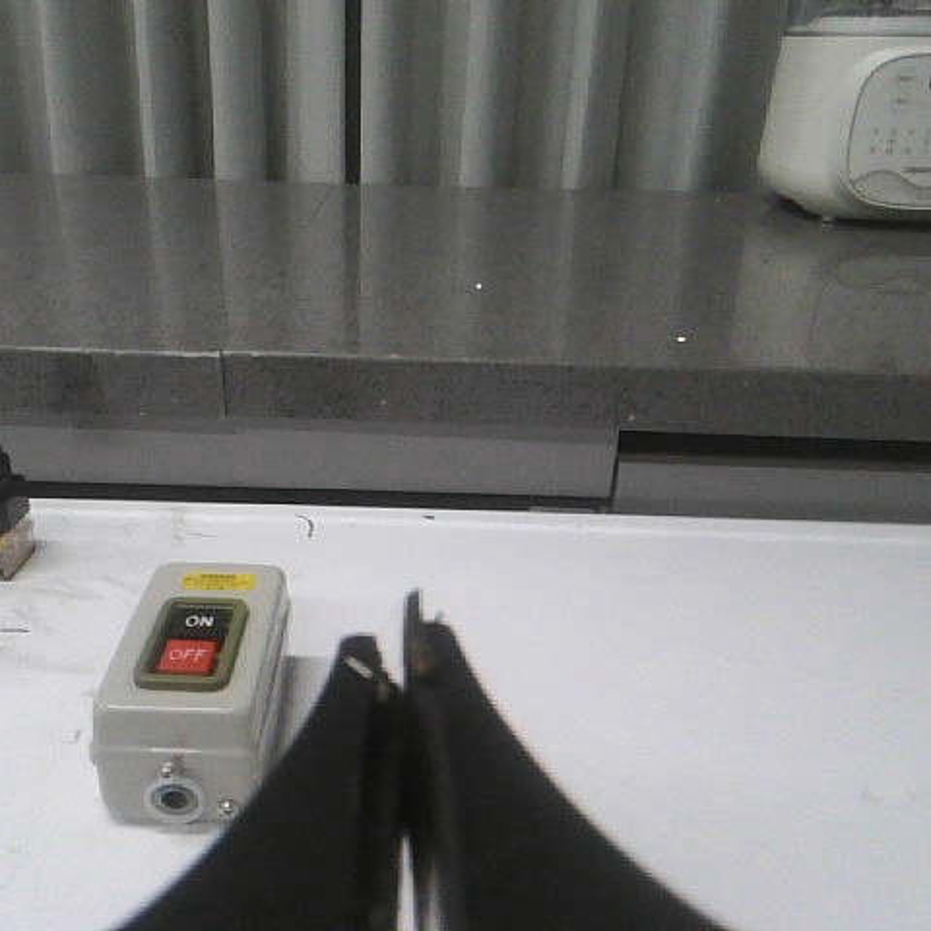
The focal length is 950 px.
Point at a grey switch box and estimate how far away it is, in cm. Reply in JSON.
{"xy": [187, 699], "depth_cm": 32.2}
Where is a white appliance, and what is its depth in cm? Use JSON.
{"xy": [885, 127], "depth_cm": 81.3}
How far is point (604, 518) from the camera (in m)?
0.546
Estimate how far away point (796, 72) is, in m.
0.882
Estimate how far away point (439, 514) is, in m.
0.551
